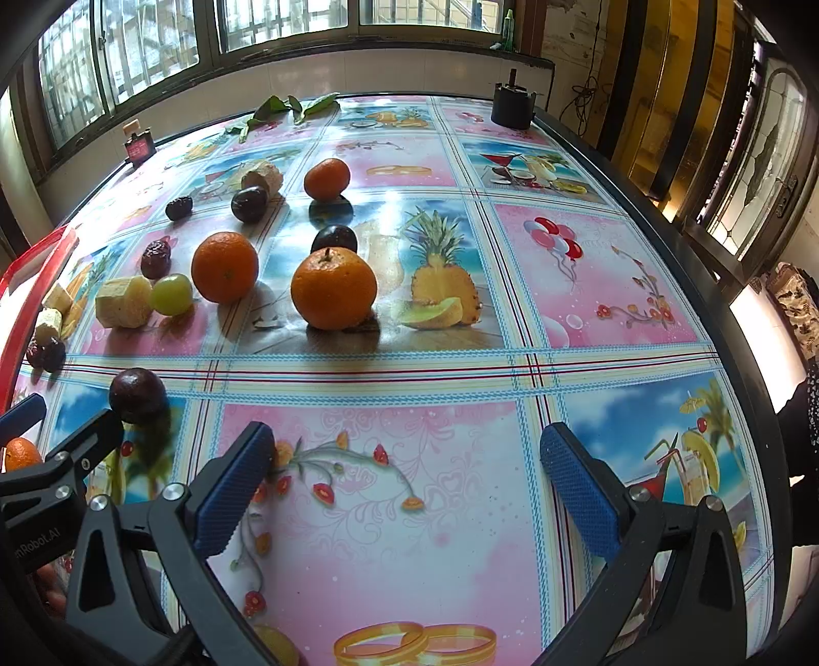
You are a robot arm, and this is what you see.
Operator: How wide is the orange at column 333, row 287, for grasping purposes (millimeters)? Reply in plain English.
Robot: The physical width of the orange at column 333, row 287 comes out to 35 mm.
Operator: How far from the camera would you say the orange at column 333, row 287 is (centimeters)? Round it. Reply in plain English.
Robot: The estimated depth of the orange at column 333, row 287 from the camera is 12 cm.
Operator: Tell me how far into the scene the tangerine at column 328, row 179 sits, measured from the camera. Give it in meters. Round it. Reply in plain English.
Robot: In this image, the depth of the tangerine at column 328, row 179 is roughly 0.19 m.
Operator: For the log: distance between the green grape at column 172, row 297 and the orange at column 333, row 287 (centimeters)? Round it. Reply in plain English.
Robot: Taking depth into account, the green grape at column 172, row 297 and the orange at column 333, row 287 are 10 cm apart.
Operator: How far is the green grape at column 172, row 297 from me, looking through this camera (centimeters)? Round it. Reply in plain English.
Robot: Relative to the camera, the green grape at column 172, row 297 sits at a depth of 13 cm.
